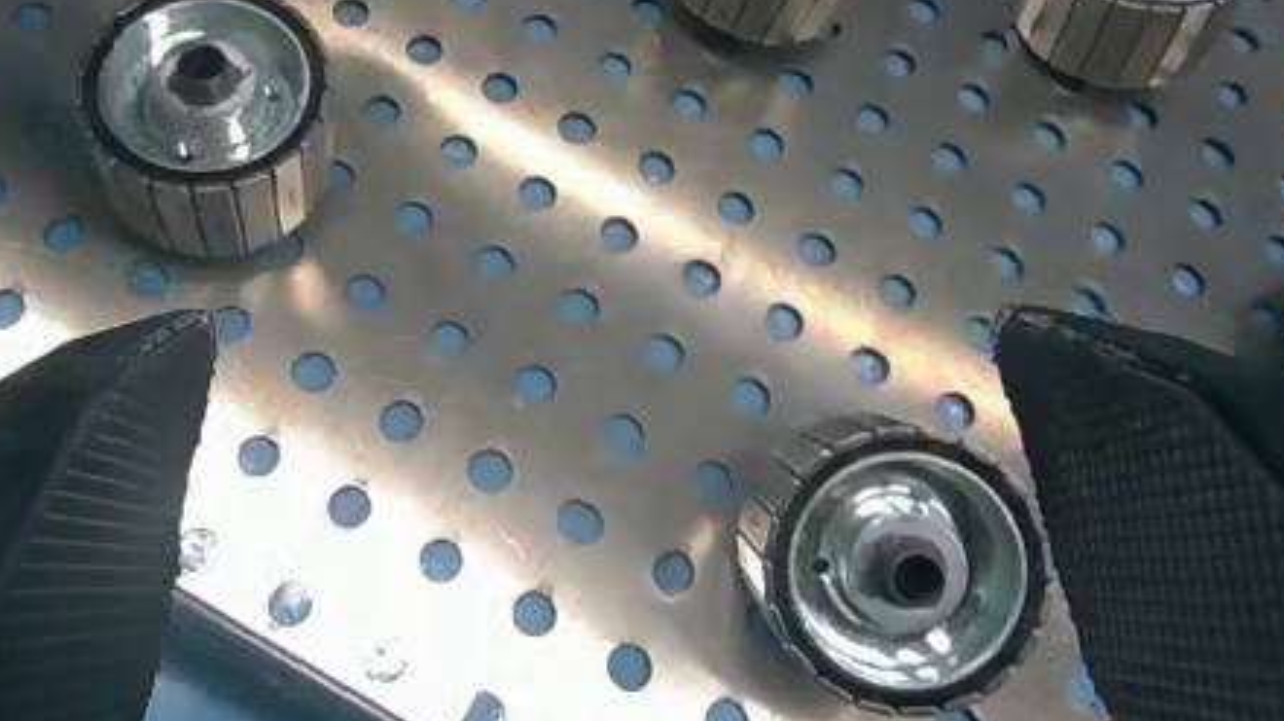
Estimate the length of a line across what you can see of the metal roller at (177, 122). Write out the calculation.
Physical size ≈ 3.5 cm
Endpoints: (87, 127), (323, 116)
Size in pixels = √((323 − 87)² + (127 − 116)²) = 236 px
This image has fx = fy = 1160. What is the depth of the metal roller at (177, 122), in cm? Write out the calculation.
Distance from the camera = focal length × physical size ÷ size in pixels = 1160 × 3.5 ÷ 236 = 17.2 cm
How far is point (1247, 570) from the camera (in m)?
0.070
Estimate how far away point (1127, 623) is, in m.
0.083
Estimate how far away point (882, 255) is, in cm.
20.7
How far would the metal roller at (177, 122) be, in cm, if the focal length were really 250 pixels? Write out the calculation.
Distance from the camera = focal length × physical size ÷ size in pixels = 250 × 3.5 ÷ 236 = 3.7 cm
